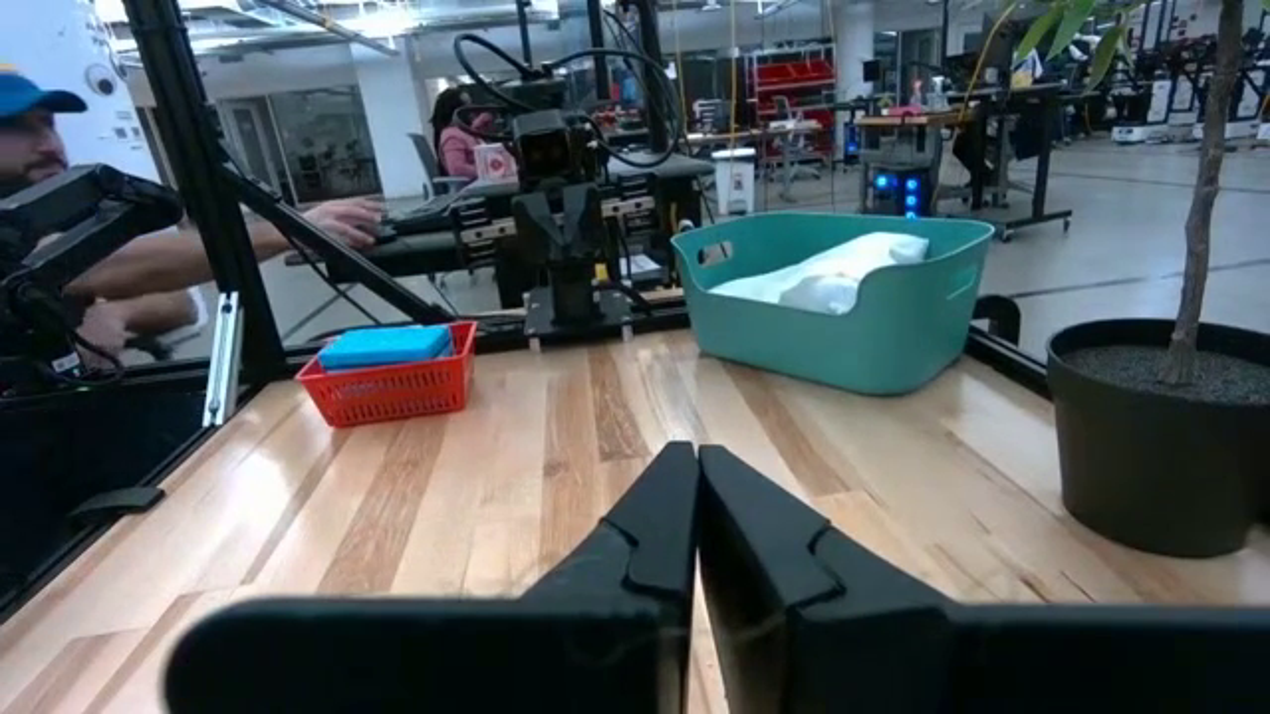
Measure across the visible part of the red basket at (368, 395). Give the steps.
Actual size ≈ 14.7 cm
Edge pixels: (314, 402), (474, 362)
Size in the image = √((474 − 314)² + (402 − 362)²) = 165 px
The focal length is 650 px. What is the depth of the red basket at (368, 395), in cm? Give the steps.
Depth = focal length × actual size / size in the image = 650 × 14.7 / 165 = 57.9 cm
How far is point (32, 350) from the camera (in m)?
0.705
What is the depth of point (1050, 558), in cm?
34.9
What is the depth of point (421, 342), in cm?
59.3
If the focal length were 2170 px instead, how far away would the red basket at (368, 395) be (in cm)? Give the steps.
Depth = focal length × actual size / size in the image = 2170 × 14.7 / 165 = 193.3 cm
